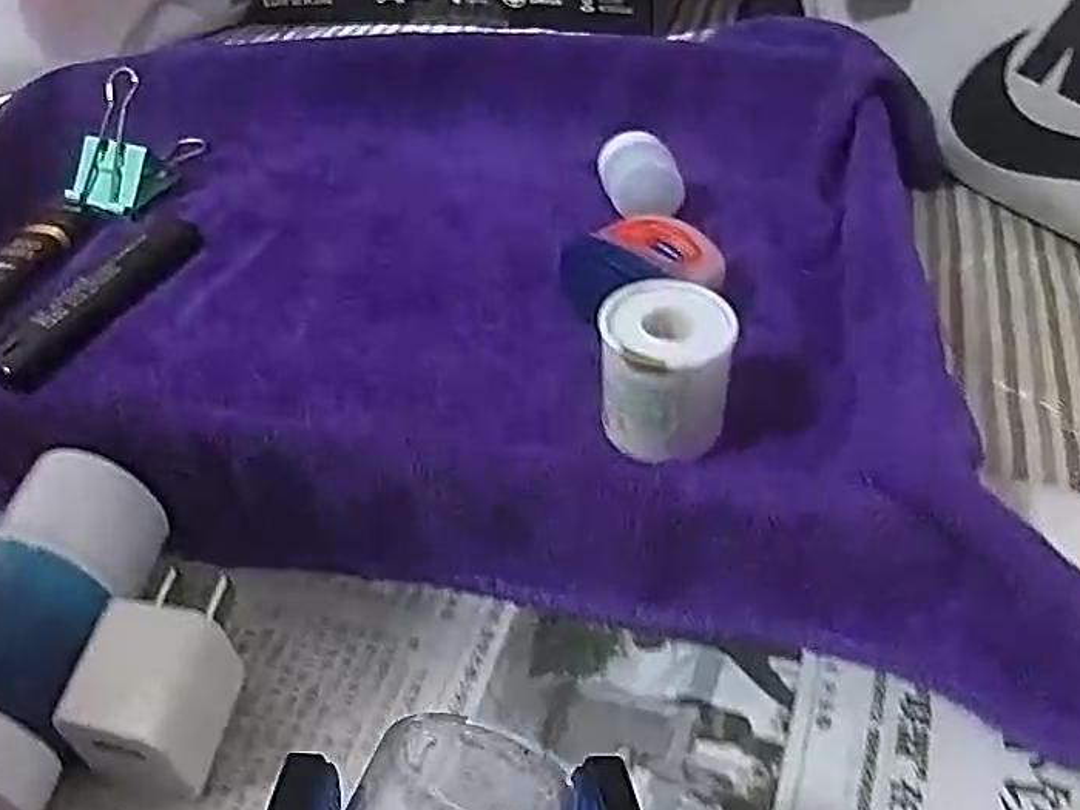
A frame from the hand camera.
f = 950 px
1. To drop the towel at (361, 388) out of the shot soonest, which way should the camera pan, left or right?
right
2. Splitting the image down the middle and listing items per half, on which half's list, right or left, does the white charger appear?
left
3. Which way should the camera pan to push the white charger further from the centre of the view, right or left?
right
